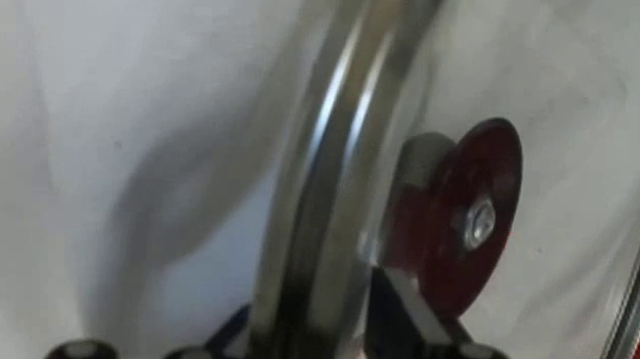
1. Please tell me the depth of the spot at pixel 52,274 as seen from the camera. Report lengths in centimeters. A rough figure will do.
21 centimeters.
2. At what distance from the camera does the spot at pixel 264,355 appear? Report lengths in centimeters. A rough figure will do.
13 centimeters.
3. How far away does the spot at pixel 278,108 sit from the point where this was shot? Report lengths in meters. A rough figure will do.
0.21 meters.
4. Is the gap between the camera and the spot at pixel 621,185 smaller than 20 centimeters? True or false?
False.
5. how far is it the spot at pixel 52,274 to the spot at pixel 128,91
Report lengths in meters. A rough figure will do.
0.06 meters.
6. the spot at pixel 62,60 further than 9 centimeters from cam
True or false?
True.
